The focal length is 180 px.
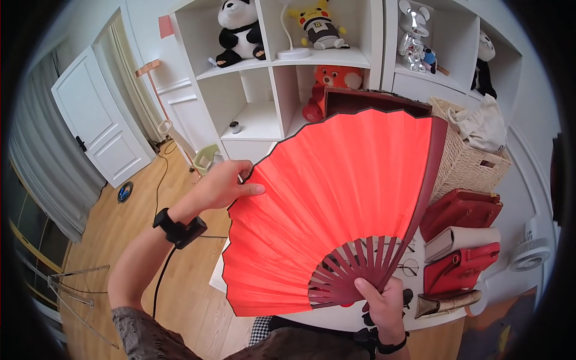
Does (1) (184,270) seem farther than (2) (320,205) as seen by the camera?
Yes

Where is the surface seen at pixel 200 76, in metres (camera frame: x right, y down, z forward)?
(-0.362, -0.437, 0.628)

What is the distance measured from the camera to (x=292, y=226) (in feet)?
0.944

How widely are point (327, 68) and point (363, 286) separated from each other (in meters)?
0.742

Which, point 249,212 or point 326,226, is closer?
point 326,226

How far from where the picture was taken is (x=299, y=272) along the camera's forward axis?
10.96 inches

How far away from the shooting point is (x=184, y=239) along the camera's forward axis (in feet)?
0.868

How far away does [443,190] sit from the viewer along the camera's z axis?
408 millimetres

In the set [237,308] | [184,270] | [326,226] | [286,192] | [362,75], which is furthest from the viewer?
[184,270]

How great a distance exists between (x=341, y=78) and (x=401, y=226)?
63.0 cm

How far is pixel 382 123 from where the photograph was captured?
0.248 meters

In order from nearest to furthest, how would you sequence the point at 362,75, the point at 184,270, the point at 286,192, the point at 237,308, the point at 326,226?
the point at 326,226, the point at 286,192, the point at 237,308, the point at 362,75, the point at 184,270

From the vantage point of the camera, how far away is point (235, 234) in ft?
1.129

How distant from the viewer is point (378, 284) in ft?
0.729

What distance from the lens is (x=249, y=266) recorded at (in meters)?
0.319

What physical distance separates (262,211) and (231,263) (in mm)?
145

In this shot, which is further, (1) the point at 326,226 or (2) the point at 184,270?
(2) the point at 184,270

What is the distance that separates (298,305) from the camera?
280mm

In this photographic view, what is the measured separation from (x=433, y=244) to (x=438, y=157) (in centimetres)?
34.0

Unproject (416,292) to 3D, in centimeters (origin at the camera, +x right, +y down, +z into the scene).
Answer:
(35.7, 31.0, 33.3)

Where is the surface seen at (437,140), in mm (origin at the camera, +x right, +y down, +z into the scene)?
(227, -60, 201)

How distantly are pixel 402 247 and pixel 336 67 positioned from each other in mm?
675

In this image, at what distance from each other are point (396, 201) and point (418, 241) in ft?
1.169
